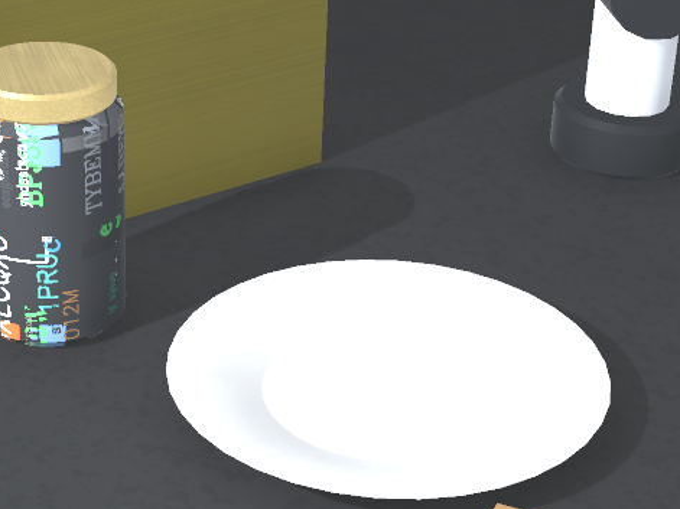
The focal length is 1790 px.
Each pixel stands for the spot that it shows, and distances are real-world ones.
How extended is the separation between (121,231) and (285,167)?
0.199 meters

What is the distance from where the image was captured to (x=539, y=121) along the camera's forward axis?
113.0 centimetres

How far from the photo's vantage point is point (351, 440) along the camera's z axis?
0.804 meters

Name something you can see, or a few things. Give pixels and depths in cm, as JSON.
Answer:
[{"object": "plate", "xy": [389, 379], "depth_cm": 84.9}, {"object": "jar", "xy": [46, 192], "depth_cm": 82.4}]

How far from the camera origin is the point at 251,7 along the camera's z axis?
98.4 cm

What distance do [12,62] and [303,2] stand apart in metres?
0.220

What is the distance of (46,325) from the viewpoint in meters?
0.858

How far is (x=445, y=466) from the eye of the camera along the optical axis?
0.780 m

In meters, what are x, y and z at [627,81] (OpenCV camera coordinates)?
(0.169, -0.102, 1.047)

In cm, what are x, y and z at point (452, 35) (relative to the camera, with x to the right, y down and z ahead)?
(7.9, -15.4, 125.4)

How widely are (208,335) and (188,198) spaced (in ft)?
0.558

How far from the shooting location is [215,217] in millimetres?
997

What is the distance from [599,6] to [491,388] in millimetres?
297

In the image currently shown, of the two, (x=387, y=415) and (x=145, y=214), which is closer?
(x=387, y=415)

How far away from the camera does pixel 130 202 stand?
0.988m

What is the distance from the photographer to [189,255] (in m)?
0.956
